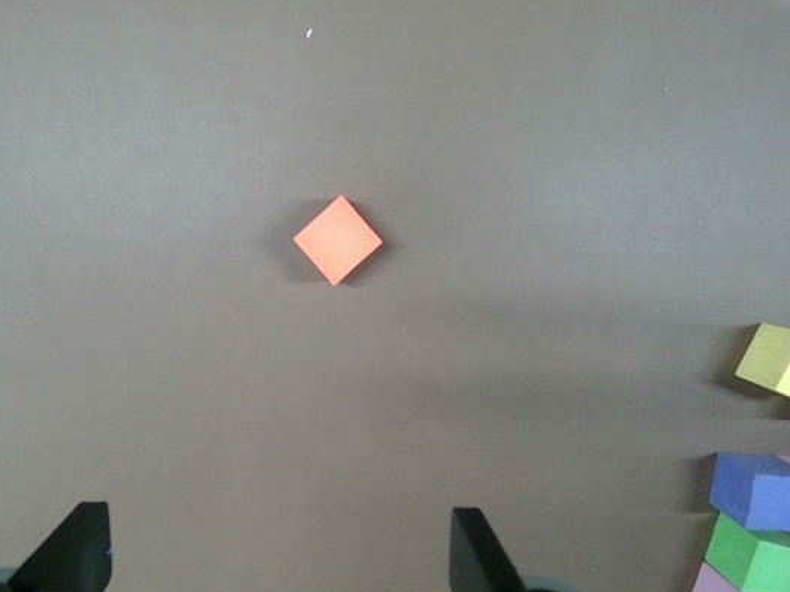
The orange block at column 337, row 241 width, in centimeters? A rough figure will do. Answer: 6 centimeters wide.
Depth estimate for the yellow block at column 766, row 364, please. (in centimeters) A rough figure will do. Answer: The camera is 58 centimeters from the yellow block at column 766, row 364.
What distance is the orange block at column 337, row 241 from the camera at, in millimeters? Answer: 549 millimeters.
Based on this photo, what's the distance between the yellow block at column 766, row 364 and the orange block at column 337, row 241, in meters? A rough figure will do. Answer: The distance is about 0.46 meters.
